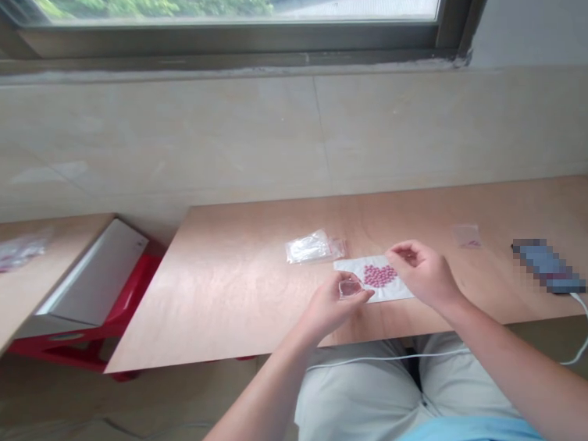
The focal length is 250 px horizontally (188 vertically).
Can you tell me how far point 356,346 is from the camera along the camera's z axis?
0.438 metres

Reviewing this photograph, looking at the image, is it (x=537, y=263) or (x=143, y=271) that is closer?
(x=537, y=263)

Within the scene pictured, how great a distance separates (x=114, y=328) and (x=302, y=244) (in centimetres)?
53.6

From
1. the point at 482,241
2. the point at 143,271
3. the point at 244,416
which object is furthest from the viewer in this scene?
the point at 143,271

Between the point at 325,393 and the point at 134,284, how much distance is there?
2.131 ft

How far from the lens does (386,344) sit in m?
0.468

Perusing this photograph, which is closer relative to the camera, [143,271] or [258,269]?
[258,269]

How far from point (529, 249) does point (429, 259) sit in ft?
1.214

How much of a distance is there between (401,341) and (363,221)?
392mm

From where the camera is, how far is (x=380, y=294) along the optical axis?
0.458 meters

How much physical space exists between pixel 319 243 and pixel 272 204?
0.851ft

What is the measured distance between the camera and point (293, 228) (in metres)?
0.674

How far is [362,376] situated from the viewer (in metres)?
0.372

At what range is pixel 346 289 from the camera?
427 millimetres

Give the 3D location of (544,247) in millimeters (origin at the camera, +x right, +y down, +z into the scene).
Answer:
(563, 77, 448)

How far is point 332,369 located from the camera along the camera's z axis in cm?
40.6

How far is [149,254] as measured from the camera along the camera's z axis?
92.1cm

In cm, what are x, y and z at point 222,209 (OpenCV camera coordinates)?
(-18.2, -3.6, 78.5)

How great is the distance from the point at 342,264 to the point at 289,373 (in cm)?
29.0

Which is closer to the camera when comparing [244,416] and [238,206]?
[244,416]

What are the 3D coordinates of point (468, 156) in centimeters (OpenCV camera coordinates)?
(45.1, -22.6, 59.4)

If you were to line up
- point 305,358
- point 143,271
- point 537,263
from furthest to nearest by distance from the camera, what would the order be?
point 143,271, point 537,263, point 305,358

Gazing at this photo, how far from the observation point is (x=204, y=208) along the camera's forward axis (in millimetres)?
802
